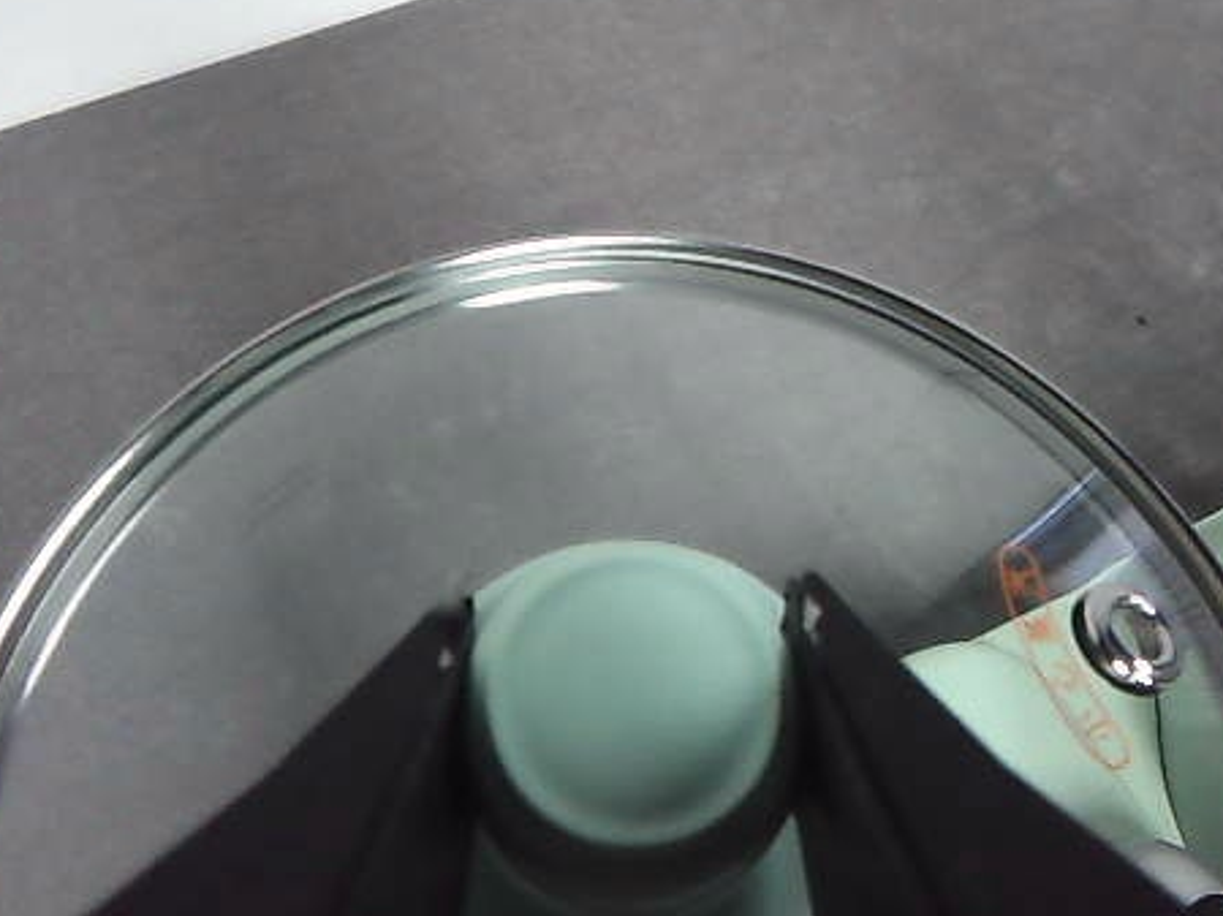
[request] If a depth map placed the lid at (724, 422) at the distance where the rounded matte mint-green knob really is, would the mapped distance for the lid be too low or too high?
[reply] Too low
[request] With focus locked on the lid, does the rounded matte mint-green knob sit behind the focus or in front of the focus?
[reply] In front of the focus
